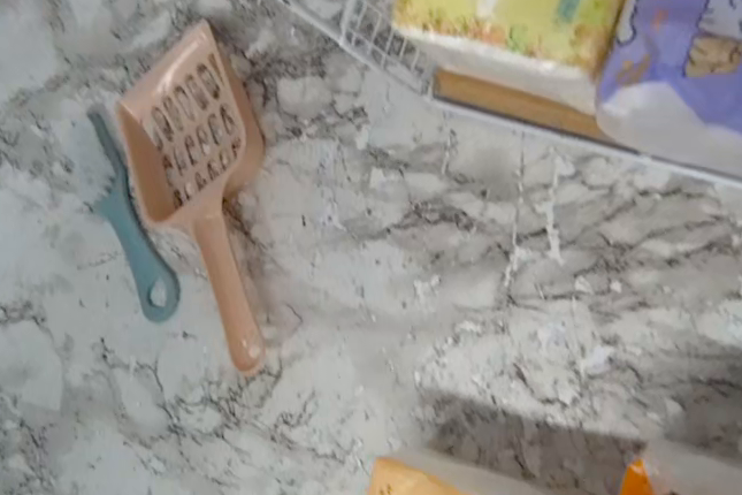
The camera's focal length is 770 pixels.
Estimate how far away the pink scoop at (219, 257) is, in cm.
44.1
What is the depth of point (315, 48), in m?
0.43
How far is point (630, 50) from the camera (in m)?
0.28
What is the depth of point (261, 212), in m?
0.43
